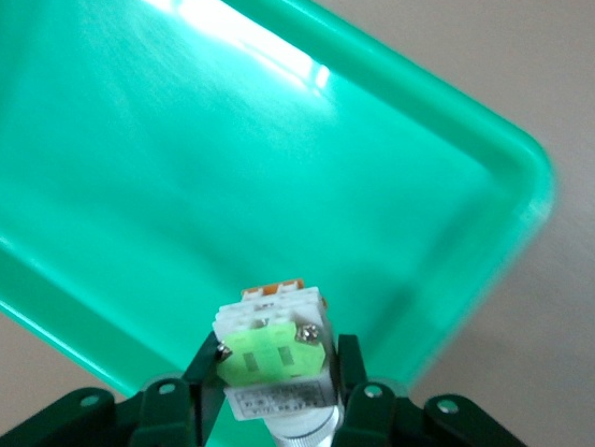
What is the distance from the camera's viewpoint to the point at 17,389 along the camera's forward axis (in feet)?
1.035

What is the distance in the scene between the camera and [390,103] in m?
0.218

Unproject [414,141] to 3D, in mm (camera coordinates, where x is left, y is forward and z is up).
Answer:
(-63, 221, 44)

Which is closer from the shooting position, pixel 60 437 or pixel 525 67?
pixel 60 437

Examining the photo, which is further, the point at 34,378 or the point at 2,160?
the point at 34,378

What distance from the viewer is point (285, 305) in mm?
146

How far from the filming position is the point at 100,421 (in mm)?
107

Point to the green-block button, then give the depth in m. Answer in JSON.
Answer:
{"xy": [274, 356], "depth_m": 0.140}

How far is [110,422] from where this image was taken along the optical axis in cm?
11.0

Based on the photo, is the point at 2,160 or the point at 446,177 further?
the point at 2,160

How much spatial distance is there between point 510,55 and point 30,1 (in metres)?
0.270

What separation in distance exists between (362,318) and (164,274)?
12.7 centimetres

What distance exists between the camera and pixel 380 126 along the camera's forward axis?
222 mm

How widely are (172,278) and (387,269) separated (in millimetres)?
135

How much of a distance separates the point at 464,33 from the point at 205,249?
0.187 meters

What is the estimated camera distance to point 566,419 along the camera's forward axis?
241mm

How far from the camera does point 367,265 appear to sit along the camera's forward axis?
0.241 m

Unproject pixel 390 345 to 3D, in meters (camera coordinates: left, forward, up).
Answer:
(-0.054, 0.240, -0.070)
